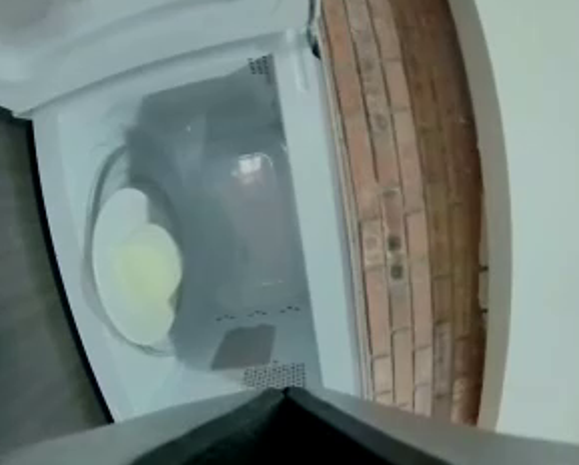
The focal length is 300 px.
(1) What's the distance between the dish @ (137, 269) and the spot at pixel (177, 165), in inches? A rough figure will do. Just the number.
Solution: 9
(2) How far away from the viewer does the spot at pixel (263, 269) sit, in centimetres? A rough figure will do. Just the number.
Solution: 48
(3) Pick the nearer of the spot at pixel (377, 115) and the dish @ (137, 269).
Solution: dish @ (137, 269)
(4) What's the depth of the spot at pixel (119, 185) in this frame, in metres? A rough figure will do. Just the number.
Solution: 0.28
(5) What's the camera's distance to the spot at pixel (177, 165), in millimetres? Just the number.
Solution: 446
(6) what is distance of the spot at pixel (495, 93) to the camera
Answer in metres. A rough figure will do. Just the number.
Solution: 0.54
